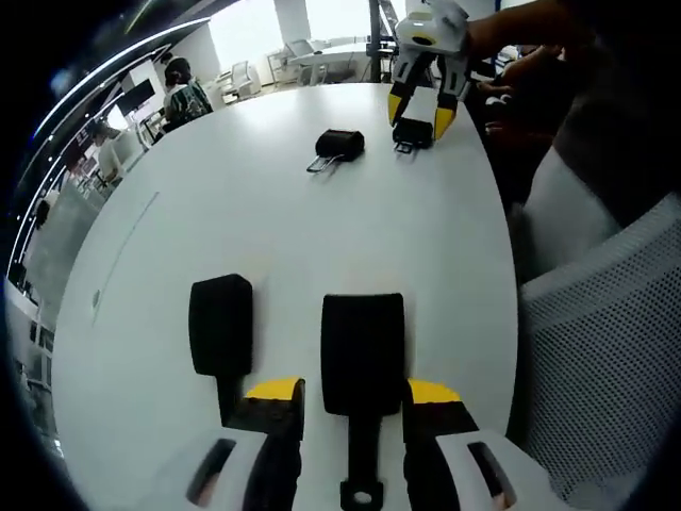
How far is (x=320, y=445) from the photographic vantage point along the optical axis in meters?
0.118

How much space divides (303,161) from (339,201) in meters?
0.092

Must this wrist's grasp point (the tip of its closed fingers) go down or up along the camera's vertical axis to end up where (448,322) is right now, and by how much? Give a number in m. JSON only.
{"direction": "up", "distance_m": 0.021}

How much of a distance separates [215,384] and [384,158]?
0.945ft

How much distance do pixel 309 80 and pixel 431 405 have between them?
7.713ft

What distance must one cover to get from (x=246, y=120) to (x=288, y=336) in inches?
17.71

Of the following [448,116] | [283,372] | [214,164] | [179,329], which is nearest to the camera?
[283,372]

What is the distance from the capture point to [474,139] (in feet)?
0.843

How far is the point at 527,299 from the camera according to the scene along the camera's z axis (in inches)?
5.84

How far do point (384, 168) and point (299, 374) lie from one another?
21.8 cm

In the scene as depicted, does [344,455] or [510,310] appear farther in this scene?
[510,310]

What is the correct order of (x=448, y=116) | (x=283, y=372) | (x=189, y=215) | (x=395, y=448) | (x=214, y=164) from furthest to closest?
(x=214, y=164) > (x=189, y=215) > (x=448, y=116) > (x=283, y=372) > (x=395, y=448)

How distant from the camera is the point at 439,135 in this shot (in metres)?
0.234

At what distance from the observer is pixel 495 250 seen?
0.172 metres

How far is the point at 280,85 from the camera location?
96.27 inches

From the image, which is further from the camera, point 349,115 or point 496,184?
point 349,115

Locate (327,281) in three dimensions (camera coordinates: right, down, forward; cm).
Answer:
(-1.7, 0.9, 17.5)

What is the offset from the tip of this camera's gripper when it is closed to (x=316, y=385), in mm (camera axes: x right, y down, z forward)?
(-26, 21, 23)

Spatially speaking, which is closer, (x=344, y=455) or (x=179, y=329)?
(x=344, y=455)

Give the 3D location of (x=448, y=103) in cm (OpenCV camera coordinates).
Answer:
(12.3, -20.5, 20.1)

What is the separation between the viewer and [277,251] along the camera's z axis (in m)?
0.192

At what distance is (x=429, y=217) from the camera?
0.637ft

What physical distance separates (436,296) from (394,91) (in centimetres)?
27.1

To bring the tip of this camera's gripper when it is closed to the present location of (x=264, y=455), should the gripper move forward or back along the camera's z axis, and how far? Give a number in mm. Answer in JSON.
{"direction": "back", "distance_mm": 72}

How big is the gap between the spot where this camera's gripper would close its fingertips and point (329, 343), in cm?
2.4

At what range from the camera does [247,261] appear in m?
0.191

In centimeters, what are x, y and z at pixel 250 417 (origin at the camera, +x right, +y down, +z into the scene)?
(-3.5, 5.3, 6.3)
